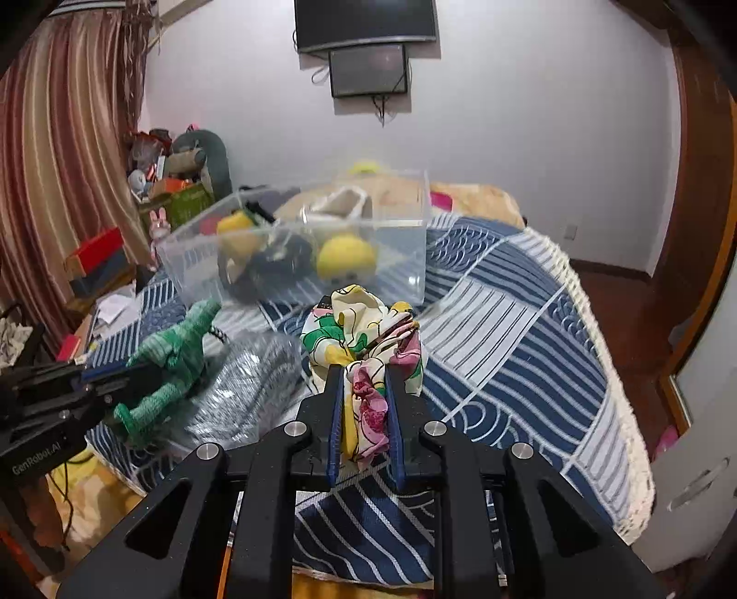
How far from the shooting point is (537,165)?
120.6 cm

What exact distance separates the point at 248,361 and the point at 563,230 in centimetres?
186.2

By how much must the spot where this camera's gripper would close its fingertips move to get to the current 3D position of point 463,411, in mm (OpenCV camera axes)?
(55, 21, 11)

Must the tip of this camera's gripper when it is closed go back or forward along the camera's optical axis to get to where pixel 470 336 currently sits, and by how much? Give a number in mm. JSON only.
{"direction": "forward", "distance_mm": 50}

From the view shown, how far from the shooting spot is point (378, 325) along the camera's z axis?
126mm

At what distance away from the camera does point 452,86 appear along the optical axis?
1079 millimetres

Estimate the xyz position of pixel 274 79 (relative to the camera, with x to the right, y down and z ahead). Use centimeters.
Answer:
(-49.2, -129.8, 119.7)

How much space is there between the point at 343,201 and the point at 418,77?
4.576 feet

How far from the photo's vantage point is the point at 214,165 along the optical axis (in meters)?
1.431

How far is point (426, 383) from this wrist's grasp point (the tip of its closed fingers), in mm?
49

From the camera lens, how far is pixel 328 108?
1277 millimetres

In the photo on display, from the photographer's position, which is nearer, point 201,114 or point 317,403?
point 317,403

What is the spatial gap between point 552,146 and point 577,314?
1561 mm

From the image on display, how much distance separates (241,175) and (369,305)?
1859 millimetres

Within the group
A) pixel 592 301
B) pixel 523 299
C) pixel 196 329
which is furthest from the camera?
pixel 592 301

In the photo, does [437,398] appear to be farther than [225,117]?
No

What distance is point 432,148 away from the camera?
131.6 centimetres

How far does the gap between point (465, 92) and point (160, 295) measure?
5.083 ft

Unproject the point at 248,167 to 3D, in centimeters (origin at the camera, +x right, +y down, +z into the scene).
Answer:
(-70.8, -88.0, 155.8)

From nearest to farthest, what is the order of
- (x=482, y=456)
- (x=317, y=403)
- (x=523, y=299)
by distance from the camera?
1. (x=482, y=456)
2. (x=317, y=403)
3. (x=523, y=299)

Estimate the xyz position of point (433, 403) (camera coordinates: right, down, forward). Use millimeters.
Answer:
(41, 54, 148)

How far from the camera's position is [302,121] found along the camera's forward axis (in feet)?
4.404

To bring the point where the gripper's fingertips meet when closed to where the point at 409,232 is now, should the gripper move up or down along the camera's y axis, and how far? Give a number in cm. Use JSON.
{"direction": "up", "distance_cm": 8.4}

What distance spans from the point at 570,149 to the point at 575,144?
5.1 centimetres

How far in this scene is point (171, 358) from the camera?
5.08 inches

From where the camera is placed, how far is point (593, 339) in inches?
6.21
